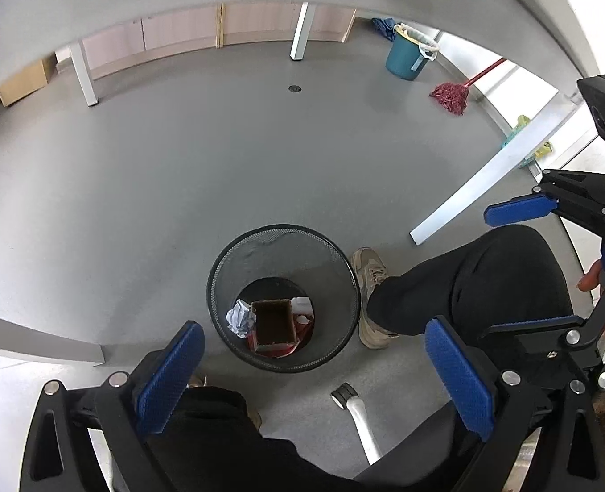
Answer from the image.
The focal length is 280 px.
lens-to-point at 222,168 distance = 842 mm
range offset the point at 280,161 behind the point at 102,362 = 369 mm
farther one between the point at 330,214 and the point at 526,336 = the point at 330,214
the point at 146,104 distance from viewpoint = 908 mm
